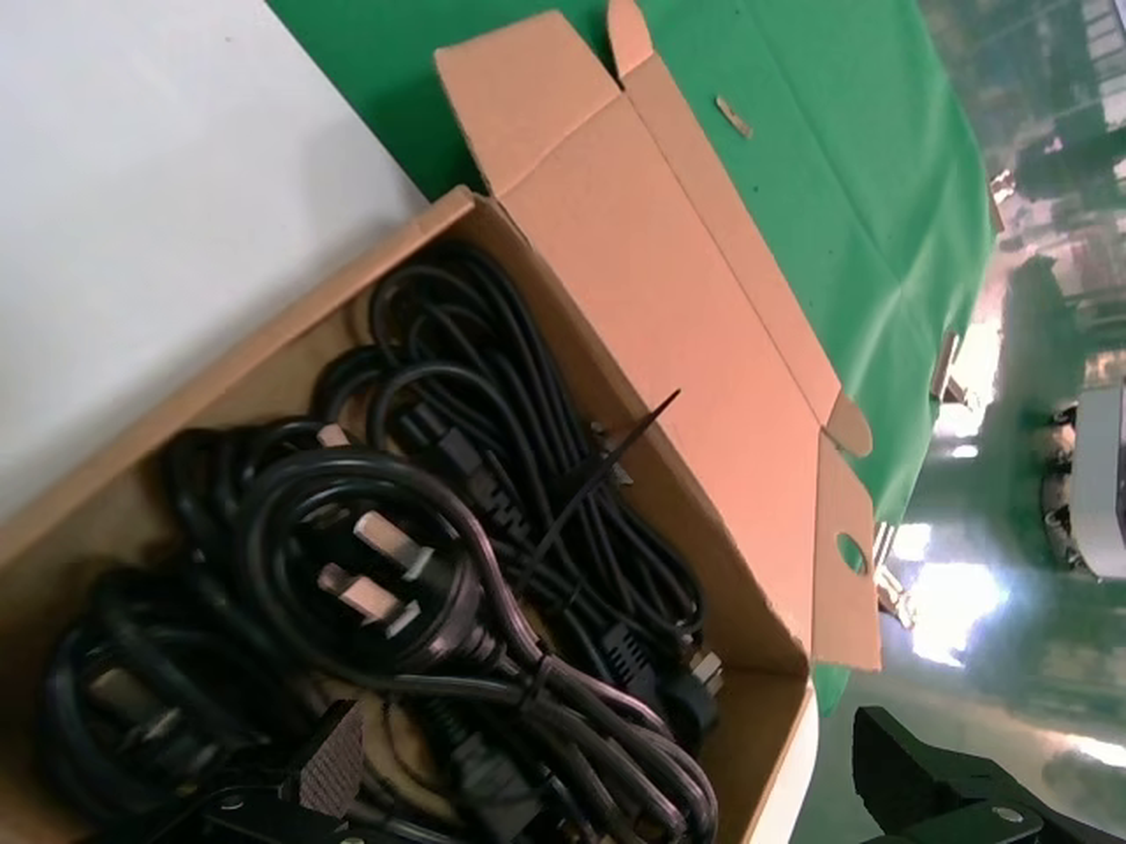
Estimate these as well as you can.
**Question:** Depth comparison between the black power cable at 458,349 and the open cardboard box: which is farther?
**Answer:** open cardboard box

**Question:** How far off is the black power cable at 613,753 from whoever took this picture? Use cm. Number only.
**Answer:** 22.5

